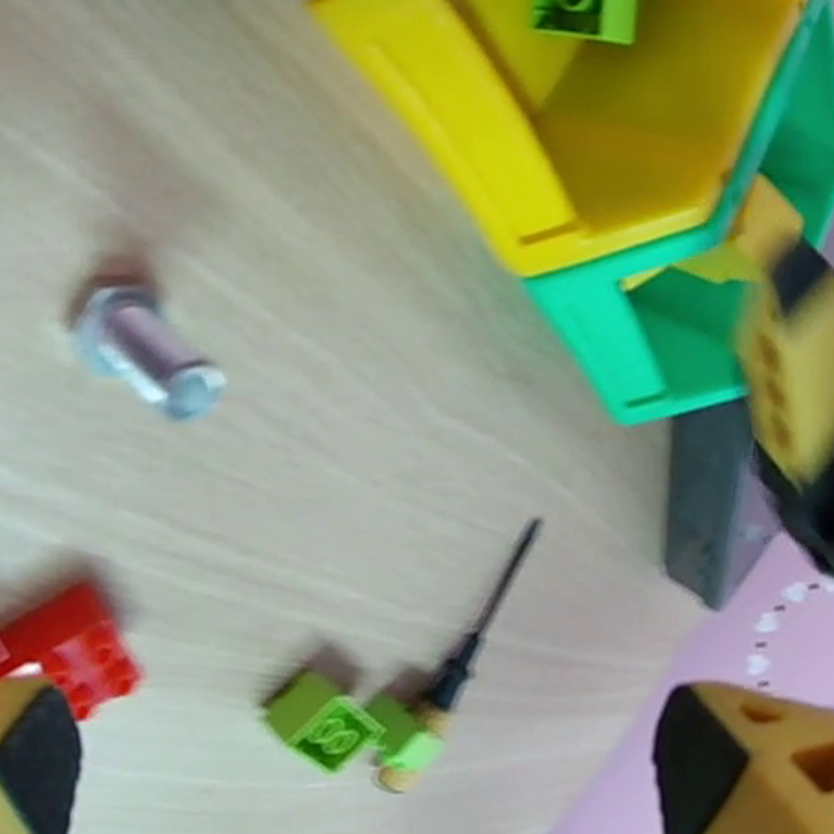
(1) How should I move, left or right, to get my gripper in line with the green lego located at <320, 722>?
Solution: left
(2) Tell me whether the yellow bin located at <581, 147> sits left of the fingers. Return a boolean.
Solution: false
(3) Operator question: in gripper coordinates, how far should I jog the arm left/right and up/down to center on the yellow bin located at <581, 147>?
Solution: right 7.3 centimetres / up 3.1 centimetres
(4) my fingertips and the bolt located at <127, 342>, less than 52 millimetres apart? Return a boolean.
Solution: false
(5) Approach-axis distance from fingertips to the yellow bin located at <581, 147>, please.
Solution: roughly 19.4 centimetres
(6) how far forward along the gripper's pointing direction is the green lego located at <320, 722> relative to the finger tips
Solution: roughly 13.0 centimetres
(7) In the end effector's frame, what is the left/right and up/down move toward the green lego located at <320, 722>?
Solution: left 1.8 centimetres / down 18.3 centimetres
